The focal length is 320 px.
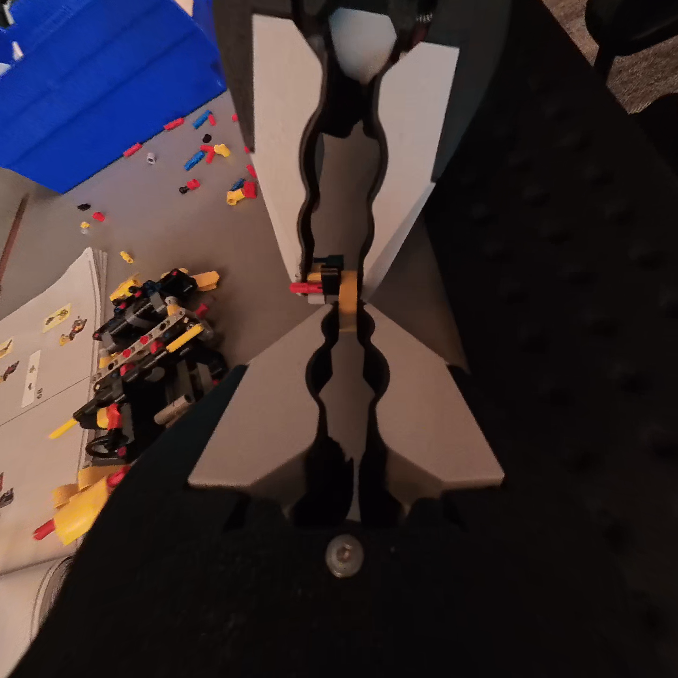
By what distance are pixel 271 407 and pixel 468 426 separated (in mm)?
49

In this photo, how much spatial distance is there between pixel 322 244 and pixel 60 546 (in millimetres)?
264

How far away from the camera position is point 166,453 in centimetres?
7.1

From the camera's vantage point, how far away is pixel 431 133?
113mm

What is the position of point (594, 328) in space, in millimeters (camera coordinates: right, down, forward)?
(97, -4, 117)

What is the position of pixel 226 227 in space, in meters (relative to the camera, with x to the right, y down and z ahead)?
(-0.090, -0.090, 0.260)

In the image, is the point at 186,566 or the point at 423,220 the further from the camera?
the point at 423,220

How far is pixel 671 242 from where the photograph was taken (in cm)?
11.4

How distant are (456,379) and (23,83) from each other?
45.0cm

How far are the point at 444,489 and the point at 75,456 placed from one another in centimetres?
28.5

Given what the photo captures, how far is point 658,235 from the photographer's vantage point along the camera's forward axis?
0.381ft

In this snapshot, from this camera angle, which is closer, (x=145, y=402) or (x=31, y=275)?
(x=145, y=402)

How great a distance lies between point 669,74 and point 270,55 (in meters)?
1.286

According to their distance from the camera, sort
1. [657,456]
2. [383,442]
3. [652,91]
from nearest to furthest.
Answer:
[383,442] < [657,456] < [652,91]

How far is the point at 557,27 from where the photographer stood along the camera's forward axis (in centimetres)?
16.5

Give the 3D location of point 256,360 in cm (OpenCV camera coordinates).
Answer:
(-2.5, 0.7, 9.8)

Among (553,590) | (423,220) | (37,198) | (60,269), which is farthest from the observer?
(37,198)

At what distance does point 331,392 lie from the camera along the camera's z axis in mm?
177

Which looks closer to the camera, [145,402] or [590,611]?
[590,611]

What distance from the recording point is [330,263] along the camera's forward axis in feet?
0.504

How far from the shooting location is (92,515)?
0.439ft

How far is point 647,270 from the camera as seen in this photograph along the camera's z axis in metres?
0.114

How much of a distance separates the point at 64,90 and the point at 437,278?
0.395 metres
